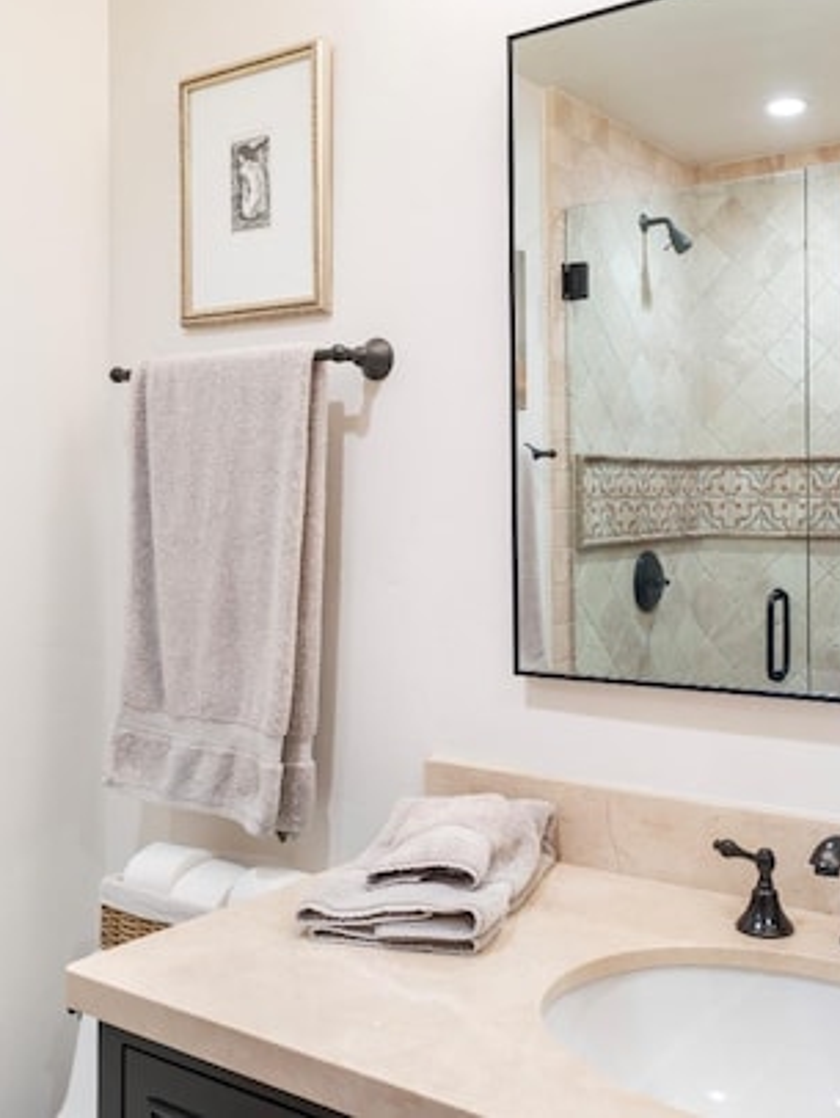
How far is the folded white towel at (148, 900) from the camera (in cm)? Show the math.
Endpoints: (103, 878), (205, 914)
Physical size ≈ 16.0 cm
Size in pixels = sqrt((205 - 103)^2 + (914 - 878)^2) = 108 px
Focal length ≈ 1100 px
Depth = focal length * physical size / size in pixels = 1100 * 16.0 / 108 = 163.0 cm
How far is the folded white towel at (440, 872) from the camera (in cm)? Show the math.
Endpoints: (316, 877), (541, 877)
Physical size ≈ 24.7 cm
Size in pixels = 541 - 316 = 225 px
Depth = focal length * physical size / size in pixels = 1100 * 24.7 / 225 = 120.8 cm
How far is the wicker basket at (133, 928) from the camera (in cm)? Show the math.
Endpoints: (100, 906), (167, 927)
Physical size ≈ 10.7 cm
Size in pixels = sqrt((167 - 100)^2 + (927 - 906)^2) = 70 px
Depth = focal length * physical size / size in pixels = 1100 * 10.7 / 70 = 168.1 cm
